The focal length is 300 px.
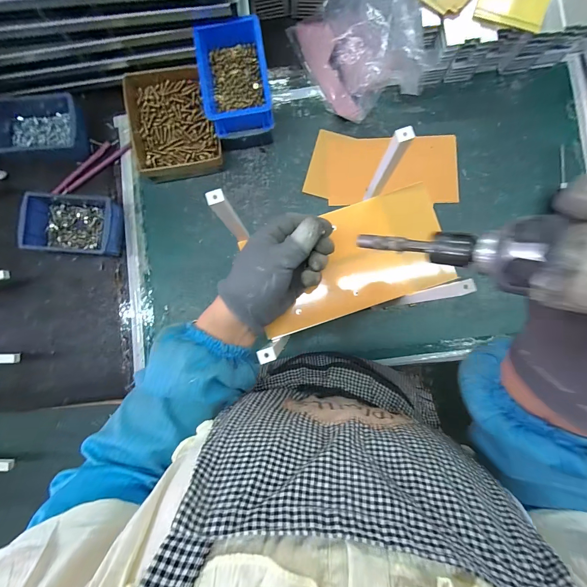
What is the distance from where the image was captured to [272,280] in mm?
273

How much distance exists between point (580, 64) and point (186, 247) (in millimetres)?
775

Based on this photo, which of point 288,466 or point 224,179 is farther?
point 224,179

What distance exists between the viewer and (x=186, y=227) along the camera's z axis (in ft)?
1.775

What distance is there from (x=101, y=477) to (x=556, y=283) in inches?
13.05

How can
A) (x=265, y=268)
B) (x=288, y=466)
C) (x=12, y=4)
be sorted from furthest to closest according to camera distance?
(x=12, y=4) > (x=265, y=268) > (x=288, y=466)

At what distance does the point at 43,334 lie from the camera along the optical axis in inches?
21.08

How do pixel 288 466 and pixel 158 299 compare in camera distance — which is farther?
pixel 158 299

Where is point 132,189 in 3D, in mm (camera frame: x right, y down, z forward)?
(-291, -189, 552)

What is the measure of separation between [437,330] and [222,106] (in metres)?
0.507

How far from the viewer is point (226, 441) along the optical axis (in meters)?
0.216

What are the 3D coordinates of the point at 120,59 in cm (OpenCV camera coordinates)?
(-29.8, -40.3, 52.6)

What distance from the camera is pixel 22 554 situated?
0.612 feet

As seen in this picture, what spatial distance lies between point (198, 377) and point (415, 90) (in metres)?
0.562

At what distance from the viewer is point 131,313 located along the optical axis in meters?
0.534

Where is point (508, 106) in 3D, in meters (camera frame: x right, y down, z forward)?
(0.391, -0.339, 0.546)

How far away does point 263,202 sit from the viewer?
539 millimetres

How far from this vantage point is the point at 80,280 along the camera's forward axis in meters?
0.540

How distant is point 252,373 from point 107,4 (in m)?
0.561

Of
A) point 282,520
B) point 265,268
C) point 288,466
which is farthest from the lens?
point 265,268

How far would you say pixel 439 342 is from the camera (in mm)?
505

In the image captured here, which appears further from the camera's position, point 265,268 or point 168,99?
point 168,99

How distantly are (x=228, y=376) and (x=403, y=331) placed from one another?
0.346 meters
